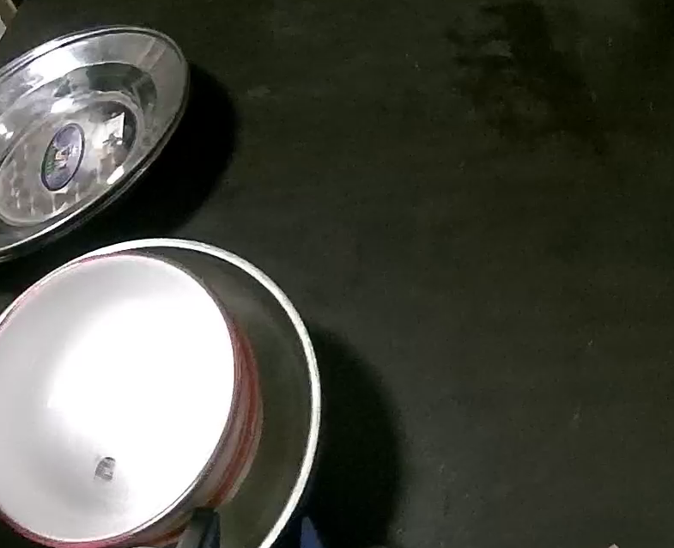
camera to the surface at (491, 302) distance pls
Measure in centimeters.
23.6 centimeters
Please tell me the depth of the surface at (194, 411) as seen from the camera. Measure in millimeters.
151 millimeters
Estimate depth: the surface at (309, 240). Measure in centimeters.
26.5 centimeters
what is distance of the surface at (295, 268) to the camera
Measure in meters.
0.258 meters
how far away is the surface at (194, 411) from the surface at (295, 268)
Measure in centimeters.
11.5 centimeters
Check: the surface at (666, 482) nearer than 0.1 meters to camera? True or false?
false
